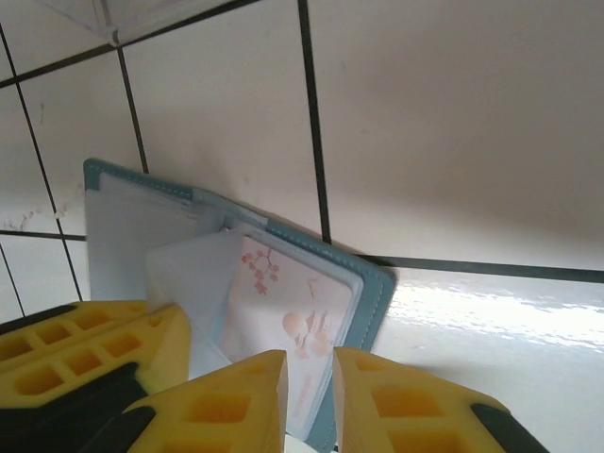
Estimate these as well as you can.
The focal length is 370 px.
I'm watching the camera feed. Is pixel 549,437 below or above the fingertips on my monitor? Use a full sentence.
In the image, pixel 549,437 is below the fingertips.
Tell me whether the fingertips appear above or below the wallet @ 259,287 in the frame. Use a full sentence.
In the frame, the fingertips are below the wallet @ 259,287.
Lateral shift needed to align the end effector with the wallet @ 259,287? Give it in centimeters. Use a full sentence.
To line the gripper up with the wallet @ 259,287, it needs to move 2.1 cm to the left.
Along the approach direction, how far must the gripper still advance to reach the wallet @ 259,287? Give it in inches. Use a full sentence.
The forward offset of the wallet @ 259,287 from the gripper's fingertips along the approach axis is 2.7 in.
